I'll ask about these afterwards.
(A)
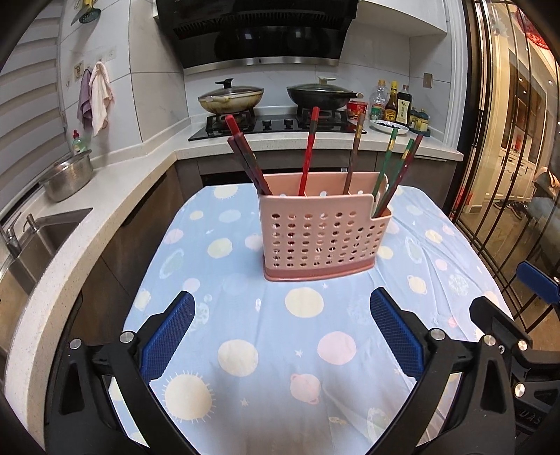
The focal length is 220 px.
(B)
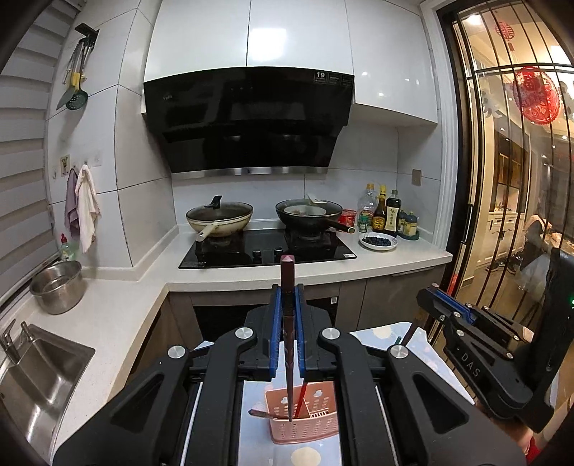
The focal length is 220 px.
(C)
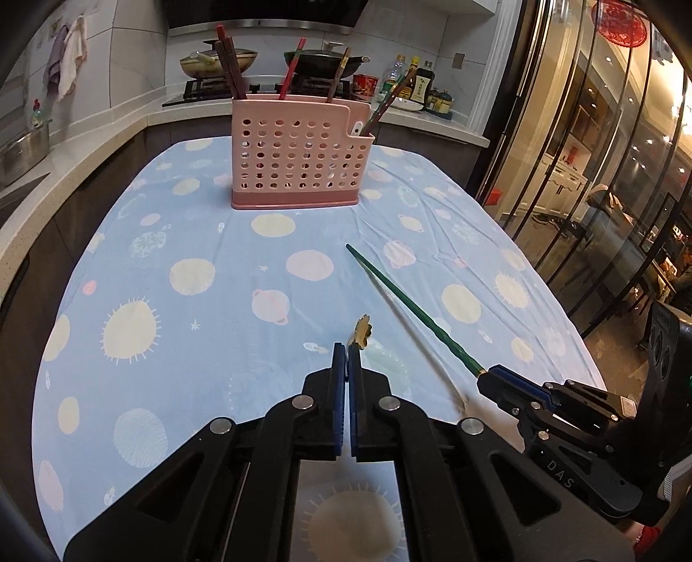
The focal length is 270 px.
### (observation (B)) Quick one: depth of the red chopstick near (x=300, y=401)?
~11.2 inches.

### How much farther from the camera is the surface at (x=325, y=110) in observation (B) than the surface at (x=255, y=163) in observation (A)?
24.8 inches.

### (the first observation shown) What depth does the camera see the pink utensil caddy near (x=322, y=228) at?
~10.4 inches.

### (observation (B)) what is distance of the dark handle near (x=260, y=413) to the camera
~7.9 inches.

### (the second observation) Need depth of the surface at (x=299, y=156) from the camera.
~44.9 inches.

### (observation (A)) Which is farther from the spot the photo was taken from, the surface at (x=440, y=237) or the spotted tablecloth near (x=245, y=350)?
The surface at (x=440, y=237).

